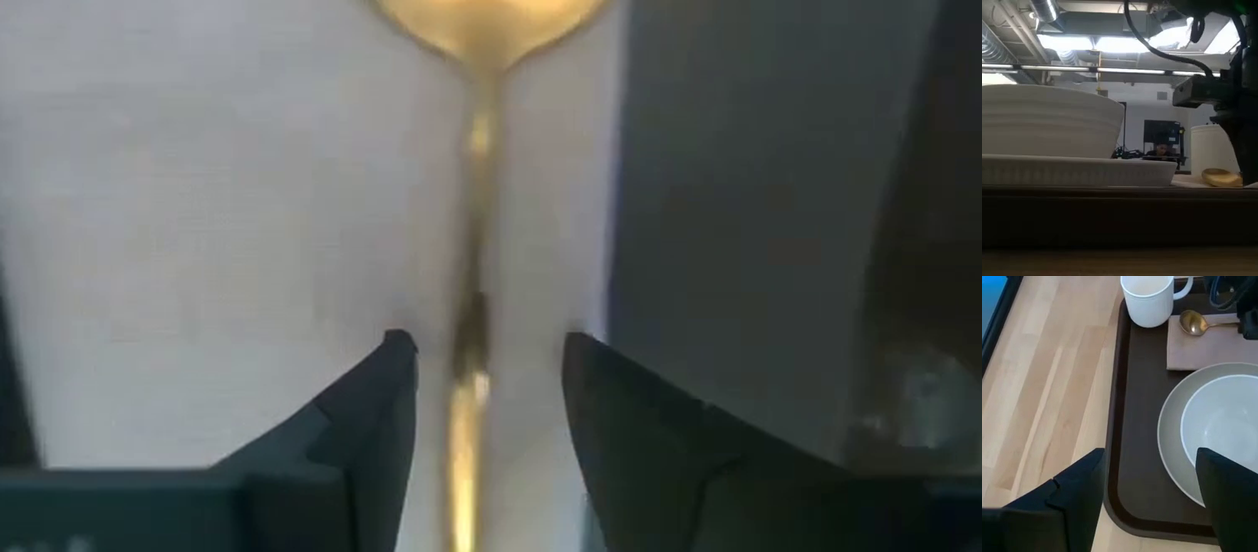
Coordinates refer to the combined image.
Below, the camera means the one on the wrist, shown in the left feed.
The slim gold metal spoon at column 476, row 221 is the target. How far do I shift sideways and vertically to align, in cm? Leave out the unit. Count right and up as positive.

[-0.5, +2.9]

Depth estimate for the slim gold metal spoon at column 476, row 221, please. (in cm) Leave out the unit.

10.1

